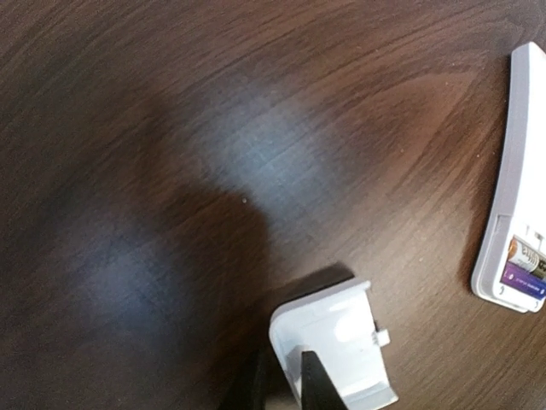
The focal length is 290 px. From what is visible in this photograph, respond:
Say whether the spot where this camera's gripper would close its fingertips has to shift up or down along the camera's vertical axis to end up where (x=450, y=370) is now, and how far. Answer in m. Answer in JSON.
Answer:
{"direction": "down", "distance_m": 0.022}

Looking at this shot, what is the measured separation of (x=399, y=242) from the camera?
3.97 inches

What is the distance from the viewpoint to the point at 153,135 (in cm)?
8.8

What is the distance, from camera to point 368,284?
0.306ft

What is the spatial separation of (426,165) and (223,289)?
8.8 centimetres

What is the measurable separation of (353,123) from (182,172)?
0.203ft

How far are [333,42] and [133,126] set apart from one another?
8.0 cm

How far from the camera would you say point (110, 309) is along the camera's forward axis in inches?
3.45

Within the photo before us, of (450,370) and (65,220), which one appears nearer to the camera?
(65,220)

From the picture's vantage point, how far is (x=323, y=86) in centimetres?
9.6

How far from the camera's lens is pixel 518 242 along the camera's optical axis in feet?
0.307

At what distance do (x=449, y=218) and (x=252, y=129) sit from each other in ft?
0.278

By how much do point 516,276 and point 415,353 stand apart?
5.6 centimetres

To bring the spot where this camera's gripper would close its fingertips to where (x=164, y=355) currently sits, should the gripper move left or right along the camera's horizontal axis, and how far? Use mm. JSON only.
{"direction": "left", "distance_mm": 44}

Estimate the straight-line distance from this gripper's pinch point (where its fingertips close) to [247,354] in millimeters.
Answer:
13

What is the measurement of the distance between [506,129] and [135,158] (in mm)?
164

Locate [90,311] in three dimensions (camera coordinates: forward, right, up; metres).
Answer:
(0.086, -0.070, -0.036)

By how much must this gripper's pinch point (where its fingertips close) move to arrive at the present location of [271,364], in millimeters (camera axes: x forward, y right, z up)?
(3, -4, -2)

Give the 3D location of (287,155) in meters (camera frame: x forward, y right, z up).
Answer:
(0.095, 0.002, 0.019)

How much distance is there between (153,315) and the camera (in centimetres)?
9.0

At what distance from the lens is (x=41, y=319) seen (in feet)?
0.273

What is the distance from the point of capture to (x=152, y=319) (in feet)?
0.294

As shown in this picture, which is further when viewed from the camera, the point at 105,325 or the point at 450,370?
the point at 450,370

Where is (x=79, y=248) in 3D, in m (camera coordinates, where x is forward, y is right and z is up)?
(0.086, -0.072, -0.012)
